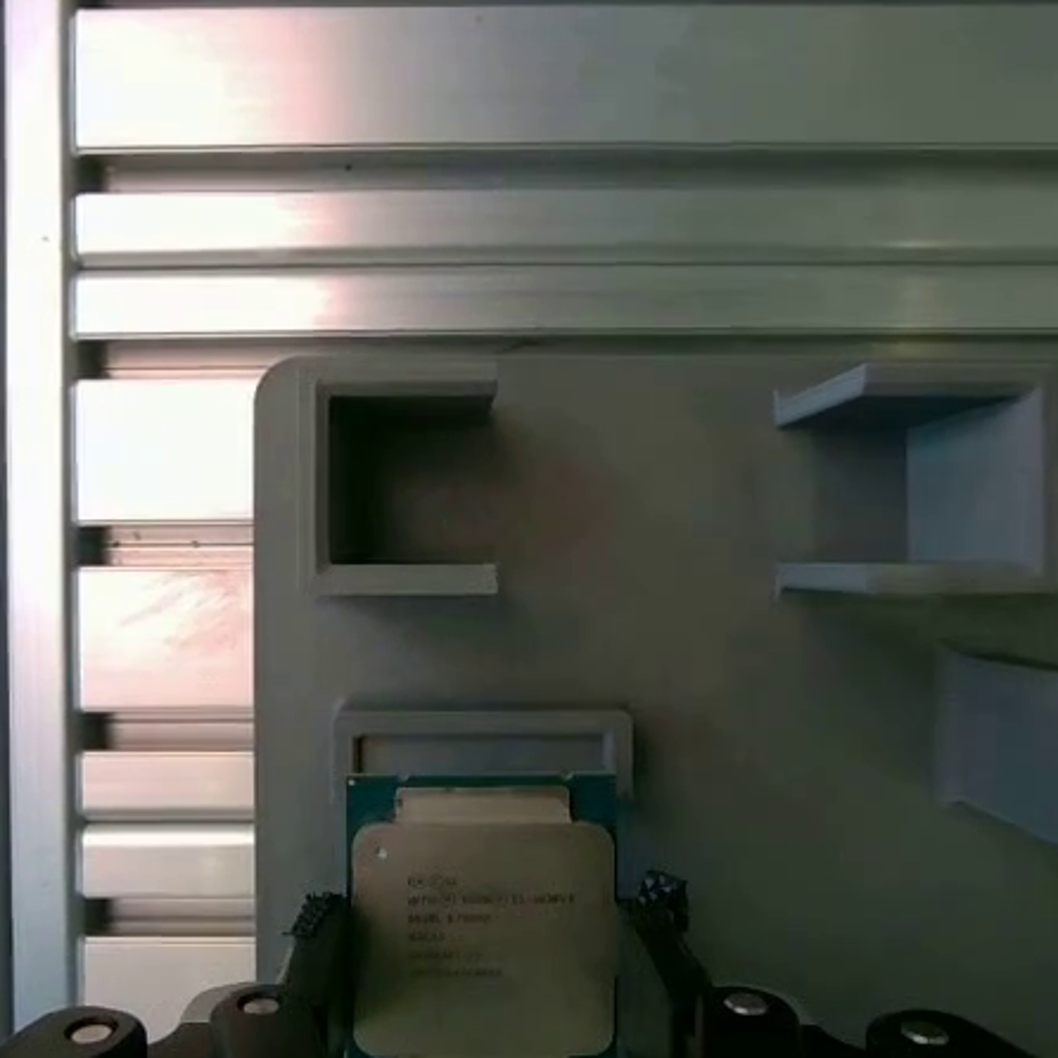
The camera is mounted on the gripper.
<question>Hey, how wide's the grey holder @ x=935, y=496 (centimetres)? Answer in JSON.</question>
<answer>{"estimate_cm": 4.6}</answer>
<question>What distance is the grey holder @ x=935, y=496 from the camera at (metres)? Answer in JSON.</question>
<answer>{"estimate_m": 0.183}</answer>
